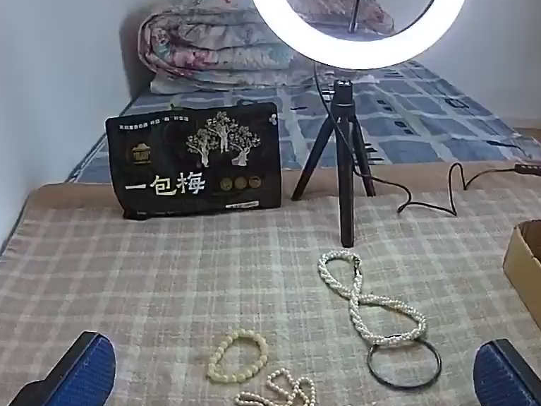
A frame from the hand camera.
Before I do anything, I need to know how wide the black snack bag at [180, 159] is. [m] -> 0.145 m
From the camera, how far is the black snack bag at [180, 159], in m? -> 0.576 m
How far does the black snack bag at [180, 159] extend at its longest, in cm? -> 23.6 cm
